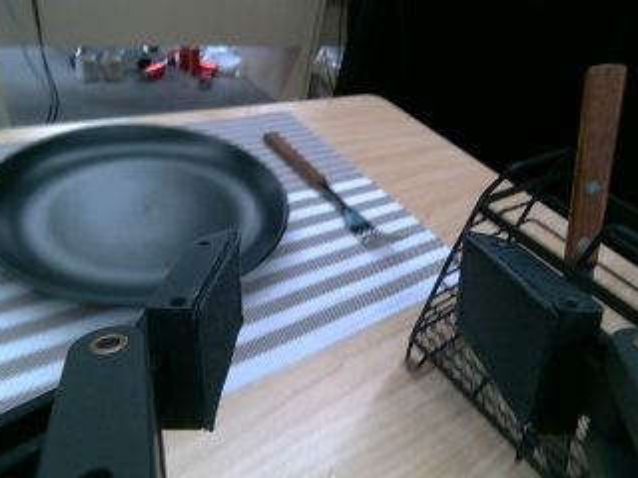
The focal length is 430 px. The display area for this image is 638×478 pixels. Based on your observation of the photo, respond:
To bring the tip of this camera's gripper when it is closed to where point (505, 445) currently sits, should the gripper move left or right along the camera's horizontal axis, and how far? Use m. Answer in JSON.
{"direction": "right", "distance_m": 0.099}

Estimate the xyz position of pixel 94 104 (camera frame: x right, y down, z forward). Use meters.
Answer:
(-0.940, -0.563, 1.789)

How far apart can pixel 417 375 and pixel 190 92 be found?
6.792 feet

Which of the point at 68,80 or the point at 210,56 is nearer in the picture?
the point at 68,80

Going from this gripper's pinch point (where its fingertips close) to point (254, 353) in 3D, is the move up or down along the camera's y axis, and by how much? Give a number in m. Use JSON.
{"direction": "down", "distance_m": 0.062}

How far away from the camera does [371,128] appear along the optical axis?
21.23 inches

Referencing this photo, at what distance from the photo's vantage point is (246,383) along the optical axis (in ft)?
0.801

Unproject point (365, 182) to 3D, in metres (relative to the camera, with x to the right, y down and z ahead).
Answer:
(0.047, -0.057, 0.437)

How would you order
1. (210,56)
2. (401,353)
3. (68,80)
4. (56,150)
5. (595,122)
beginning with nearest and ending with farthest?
(595,122) < (401,353) < (56,150) < (68,80) < (210,56)

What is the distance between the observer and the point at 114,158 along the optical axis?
14.57 inches

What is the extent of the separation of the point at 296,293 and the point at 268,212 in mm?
78

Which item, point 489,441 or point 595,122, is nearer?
point 595,122

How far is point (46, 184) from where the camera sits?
324 millimetres

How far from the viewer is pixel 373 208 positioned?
40.4 centimetres

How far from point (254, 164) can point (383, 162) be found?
16.4 cm

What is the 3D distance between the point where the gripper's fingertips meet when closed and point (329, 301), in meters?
0.194

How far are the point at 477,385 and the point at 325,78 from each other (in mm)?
2035

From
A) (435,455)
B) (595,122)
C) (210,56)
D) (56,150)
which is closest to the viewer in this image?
(595,122)

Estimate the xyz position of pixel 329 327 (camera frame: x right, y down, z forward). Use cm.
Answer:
(0.7, 5.9, 28.7)

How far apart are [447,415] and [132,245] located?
0.235 metres

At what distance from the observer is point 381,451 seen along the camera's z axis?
0.231m

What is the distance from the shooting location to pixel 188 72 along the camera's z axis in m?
2.236

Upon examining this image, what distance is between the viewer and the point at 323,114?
0.542m

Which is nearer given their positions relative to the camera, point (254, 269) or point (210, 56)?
point (254, 269)

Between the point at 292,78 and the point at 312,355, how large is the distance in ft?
6.459

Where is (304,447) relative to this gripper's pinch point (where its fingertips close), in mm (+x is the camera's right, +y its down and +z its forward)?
(-16, 101, 111)

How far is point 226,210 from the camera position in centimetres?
35.5
